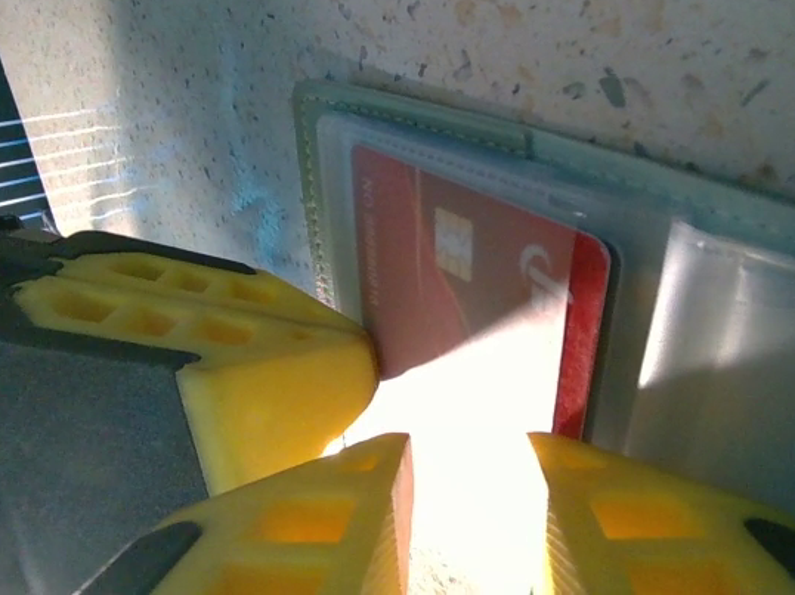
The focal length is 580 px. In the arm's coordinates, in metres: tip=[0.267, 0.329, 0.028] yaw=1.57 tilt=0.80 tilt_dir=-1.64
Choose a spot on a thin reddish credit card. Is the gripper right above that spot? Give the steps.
Thin reddish credit card: pixel (458, 262)
Where the gripper would land: (509, 430)
Gap right in the picture ≈ -0.010 m
Gap up in the picture ≈ 0.029 m
Picture right, in the arm's axes = (cos(yaw), sin(yaw)) = (cos(1.57), sin(1.57)) = (0.001, 1.000)
Picture up, in the arm's axes = (-sin(yaw), cos(yaw)) = (-1.000, 0.001)
Move = gap right × picture right + gap up × picture up = -0.010 × (0.001, 1.000) + 0.029 × (-1.000, 0.001) = (-0.029, -0.010) m
Goal = tip + move = (0.267, 0.329) + (-0.029, -0.010) = (0.238, 0.319) m
Length of the move = √((-0.029)² + (-0.010)²) = 0.031 m
Lined up (within 0.02 m)? 0.031 ≥ 0.02, so no
